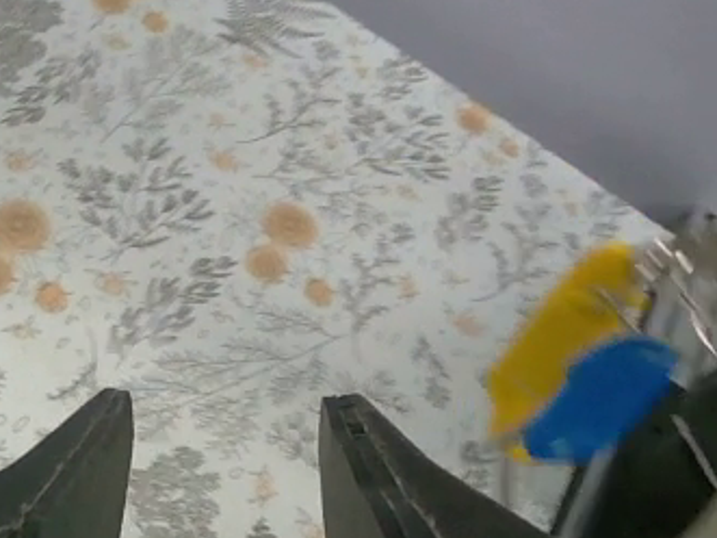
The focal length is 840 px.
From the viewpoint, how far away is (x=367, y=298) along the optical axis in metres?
0.571

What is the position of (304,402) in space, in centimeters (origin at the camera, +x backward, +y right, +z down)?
(-50.4, -3.3, 8.0)

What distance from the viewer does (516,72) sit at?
0.777m

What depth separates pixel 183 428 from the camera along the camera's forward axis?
46.2 cm

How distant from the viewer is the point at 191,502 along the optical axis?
439 millimetres

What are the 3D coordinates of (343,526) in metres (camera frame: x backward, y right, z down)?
(-0.113, -0.002, 0.035)

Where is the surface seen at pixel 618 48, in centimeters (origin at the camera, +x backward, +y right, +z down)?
(-72.9, 21.0, -17.9)

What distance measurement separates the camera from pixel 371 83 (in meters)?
0.710

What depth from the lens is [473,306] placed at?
23.80 inches

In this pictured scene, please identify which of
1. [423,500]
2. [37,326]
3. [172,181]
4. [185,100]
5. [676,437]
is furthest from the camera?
[185,100]

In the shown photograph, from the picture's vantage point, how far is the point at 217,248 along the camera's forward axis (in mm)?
547

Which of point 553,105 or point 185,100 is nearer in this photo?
point 185,100

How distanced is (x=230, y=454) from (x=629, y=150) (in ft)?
1.586

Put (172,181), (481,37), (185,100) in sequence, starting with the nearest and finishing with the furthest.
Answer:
(172,181) < (185,100) < (481,37)

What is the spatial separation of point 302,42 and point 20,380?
1.280 feet

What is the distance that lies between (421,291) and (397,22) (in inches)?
12.37

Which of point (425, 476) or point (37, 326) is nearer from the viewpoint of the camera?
point (425, 476)

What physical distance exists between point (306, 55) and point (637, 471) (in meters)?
0.403

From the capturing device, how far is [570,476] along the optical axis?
55.0 centimetres

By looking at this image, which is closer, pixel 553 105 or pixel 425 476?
pixel 425 476

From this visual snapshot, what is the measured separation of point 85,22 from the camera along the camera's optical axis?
625 millimetres

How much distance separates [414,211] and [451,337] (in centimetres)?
10.8

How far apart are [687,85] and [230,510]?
0.514 metres
